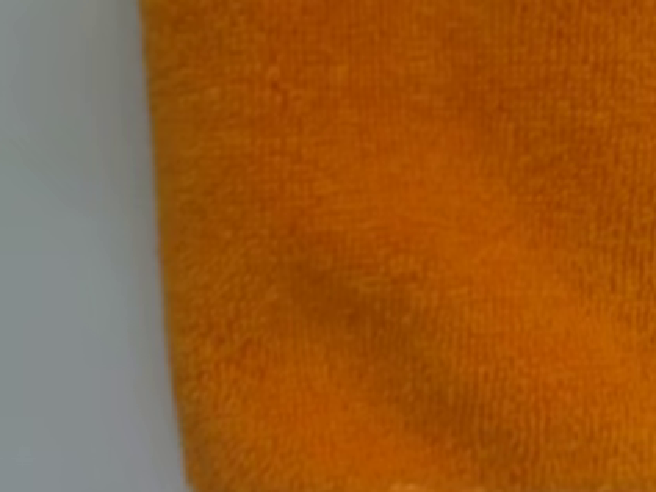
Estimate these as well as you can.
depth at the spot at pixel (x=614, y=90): 15.6 centimeters
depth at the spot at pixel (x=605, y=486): 16.0 centimeters
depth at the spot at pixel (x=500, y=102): 15.7 centimeters
